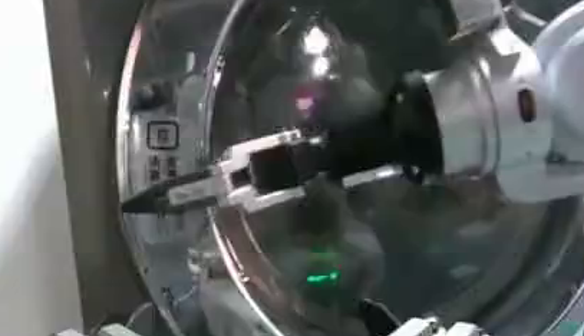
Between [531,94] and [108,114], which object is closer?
[531,94]

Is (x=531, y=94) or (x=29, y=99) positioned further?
(x=29, y=99)

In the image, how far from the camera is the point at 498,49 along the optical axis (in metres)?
0.281

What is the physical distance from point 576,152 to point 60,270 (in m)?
1.166

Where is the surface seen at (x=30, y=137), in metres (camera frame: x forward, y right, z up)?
(1.130, -0.656, 0.079)

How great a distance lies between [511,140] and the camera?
0.902 ft

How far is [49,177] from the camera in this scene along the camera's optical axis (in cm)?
113.7

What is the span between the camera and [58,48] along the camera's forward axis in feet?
1.521

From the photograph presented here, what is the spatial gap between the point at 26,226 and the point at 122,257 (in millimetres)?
844

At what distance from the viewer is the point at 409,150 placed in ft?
0.945

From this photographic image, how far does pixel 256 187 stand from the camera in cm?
25.6

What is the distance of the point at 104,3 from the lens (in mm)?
444

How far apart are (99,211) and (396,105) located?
1.026 feet

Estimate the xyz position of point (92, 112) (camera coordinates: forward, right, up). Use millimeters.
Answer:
(452, -196, 55)

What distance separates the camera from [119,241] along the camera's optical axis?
45.0 centimetres

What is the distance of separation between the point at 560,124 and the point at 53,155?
44.89 inches

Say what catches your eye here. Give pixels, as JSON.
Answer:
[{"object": "door", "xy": [353, 262]}]
